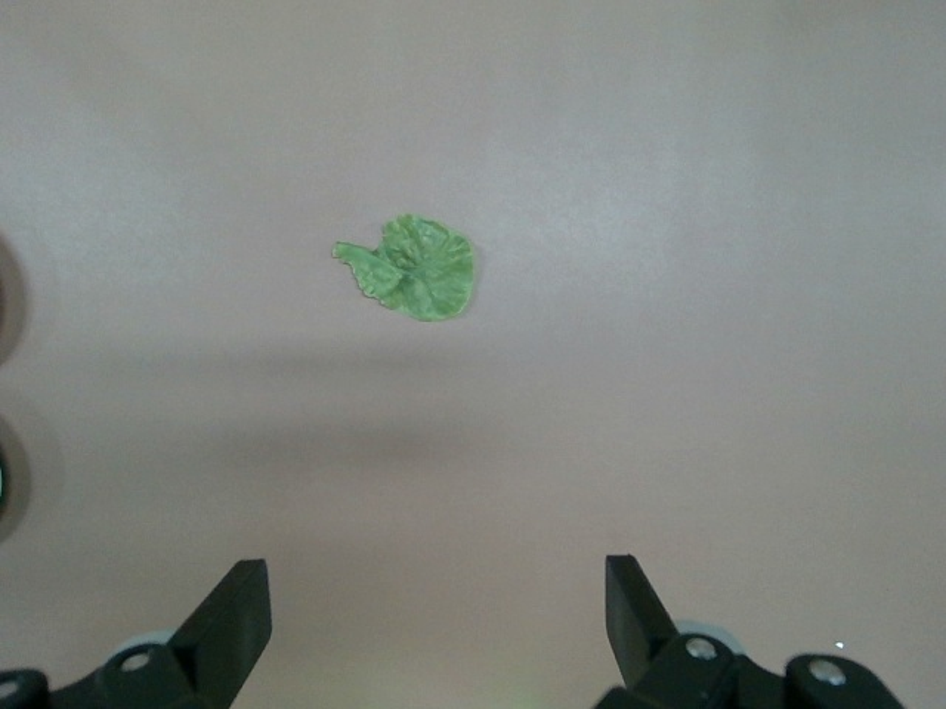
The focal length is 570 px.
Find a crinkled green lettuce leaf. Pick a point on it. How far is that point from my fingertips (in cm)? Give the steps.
Where the fingertips would meet: at (438, 565), depth: about 16.4 cm
Crinkled green lettuce leaf: at (419, 272), depth: about 59.9 cm
Forward = object depth - fingertip depth = 59.9 - 16.4 = 43.5 cm
Right of the fingertips: about -4.9 cm
Down from the fingertips: about -14.8 cm
Total distance = sqrt(forward^2 + right^2 + down^2) = sqrt(43.5^2 + (-4.9)^2 + (-14.8)^2) = 46.2 cm
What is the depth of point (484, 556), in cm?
64.4
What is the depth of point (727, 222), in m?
0.591
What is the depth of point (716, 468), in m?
0.628
